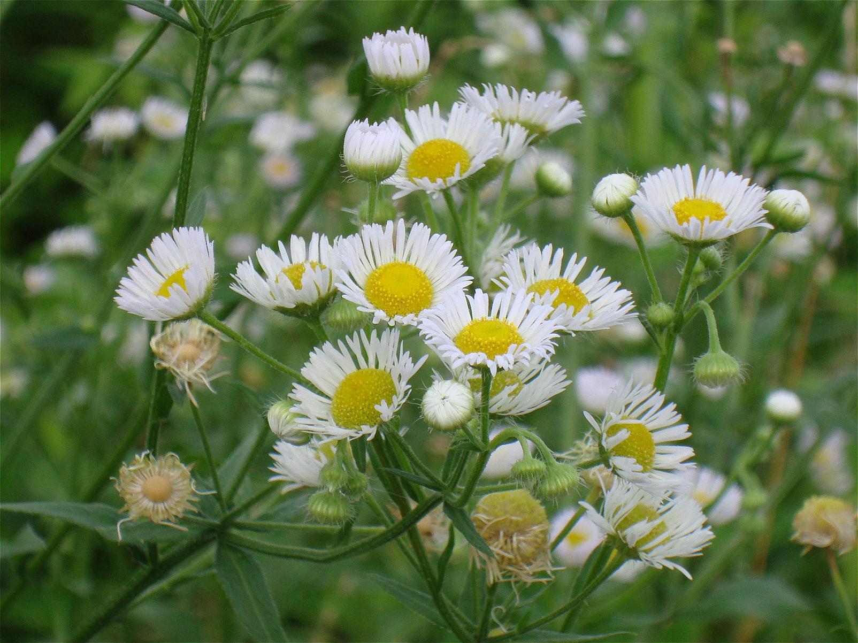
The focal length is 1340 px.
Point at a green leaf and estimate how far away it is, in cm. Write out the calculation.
Pixel: (412, 600)
Opposite edges: (372, 573), (449, 627)
Size in pixels = √((449 - 372)² + (627 - 573)²) = 94 px
Physical size ≈ 1.3 cm
Depth = focal length × physical size / size in pixels = 1340 × 1.3 / 94 = 18.5 cm
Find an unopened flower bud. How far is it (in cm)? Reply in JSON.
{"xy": [448, 404], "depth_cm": 15.9}
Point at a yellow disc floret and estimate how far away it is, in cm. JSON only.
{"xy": [399, 289], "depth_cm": 17.1}
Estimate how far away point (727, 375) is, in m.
0.178
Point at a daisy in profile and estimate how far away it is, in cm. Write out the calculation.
Pixel: (700, 204)
Opposite edges: (631, 197), (765, 211)
Size in pixels = √((765 - 631)² + (211 - 197)²) = 135 px
Physical size ≈ 1.8 cm
Depth = focal length × physical size / size in pixels = 1340 × 1.8 / 135 = 17.9 cm
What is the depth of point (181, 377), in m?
0.185
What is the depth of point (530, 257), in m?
0.180
